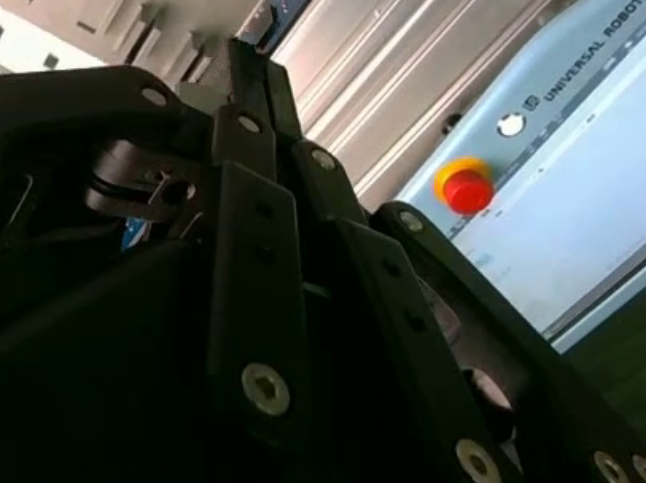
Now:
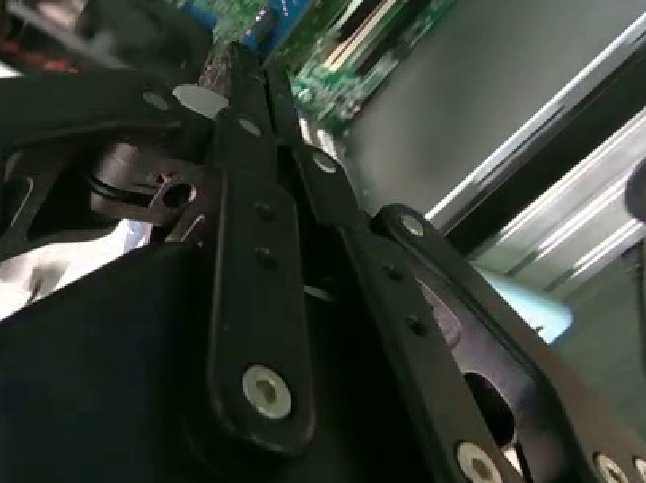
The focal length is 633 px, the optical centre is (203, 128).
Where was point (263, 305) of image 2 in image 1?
on the gripper
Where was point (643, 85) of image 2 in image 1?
out of view
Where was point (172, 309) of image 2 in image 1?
on the gripper
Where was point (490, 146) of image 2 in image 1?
out of view
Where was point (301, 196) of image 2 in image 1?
on the gripper
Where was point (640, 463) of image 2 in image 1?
on the gripper
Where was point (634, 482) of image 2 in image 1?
on the gripper
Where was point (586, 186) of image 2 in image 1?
out of view
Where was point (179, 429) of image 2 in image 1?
on the gripper
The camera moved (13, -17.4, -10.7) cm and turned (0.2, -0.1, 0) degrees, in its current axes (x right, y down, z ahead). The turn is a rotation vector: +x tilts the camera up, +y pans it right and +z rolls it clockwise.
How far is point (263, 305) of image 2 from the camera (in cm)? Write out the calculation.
In image 1: it moves with the camera, so can't triangulate
Depth by eye ≈ 7.7 cm
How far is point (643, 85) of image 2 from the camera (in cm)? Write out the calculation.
In image 1: out of view, so can't triangulate
Depth by eye ≈ 23.1 cm
